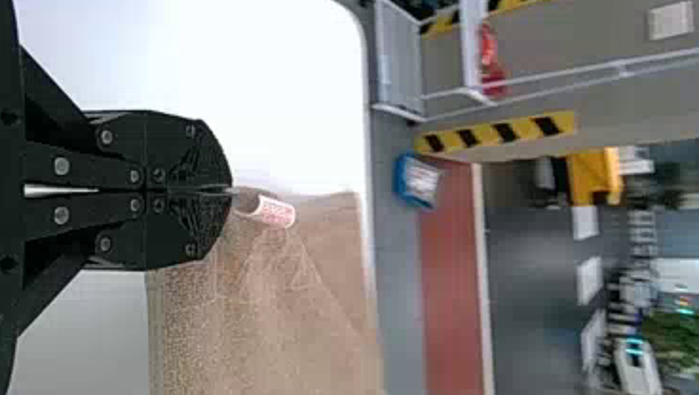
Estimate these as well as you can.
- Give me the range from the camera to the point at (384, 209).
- roughly 197 centimetres
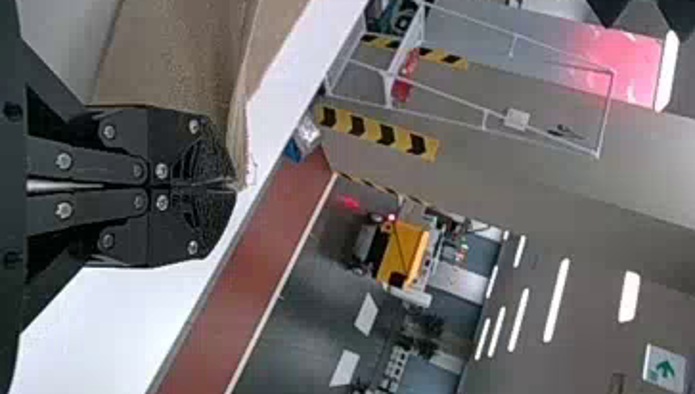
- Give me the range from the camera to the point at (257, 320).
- roughly 301 centimetres
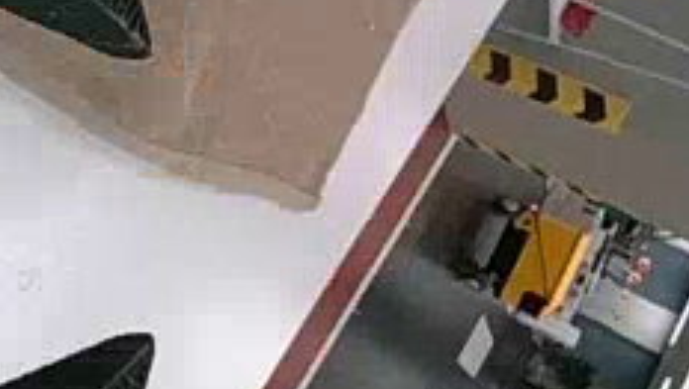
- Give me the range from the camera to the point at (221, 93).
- roughly 36 centimetres
